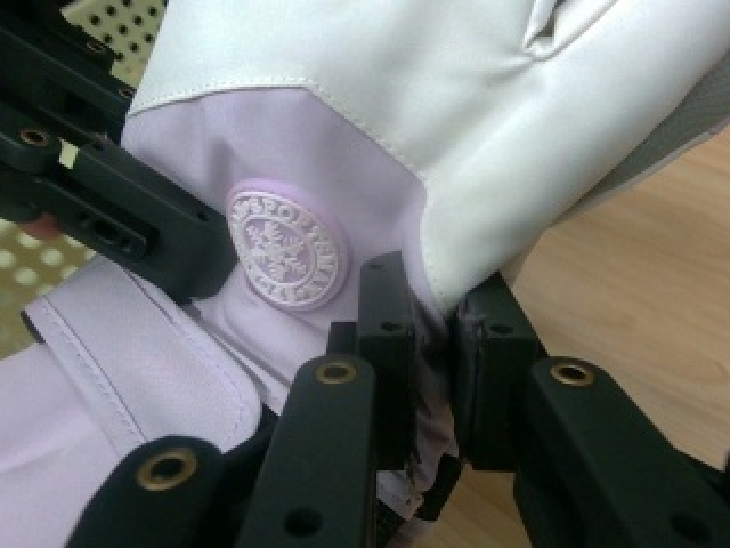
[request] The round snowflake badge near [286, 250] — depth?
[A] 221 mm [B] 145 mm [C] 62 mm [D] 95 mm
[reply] D
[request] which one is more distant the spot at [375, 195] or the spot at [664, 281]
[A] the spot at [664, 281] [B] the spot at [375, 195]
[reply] A
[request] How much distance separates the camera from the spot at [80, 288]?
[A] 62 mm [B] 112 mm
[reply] B
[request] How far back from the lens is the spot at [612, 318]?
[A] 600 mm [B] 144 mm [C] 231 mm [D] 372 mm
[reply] C
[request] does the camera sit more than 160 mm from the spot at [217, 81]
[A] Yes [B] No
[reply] B
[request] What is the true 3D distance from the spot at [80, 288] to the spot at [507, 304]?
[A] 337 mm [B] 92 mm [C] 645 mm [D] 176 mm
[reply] B
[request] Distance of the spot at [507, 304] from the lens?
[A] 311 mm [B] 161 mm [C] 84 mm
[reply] C
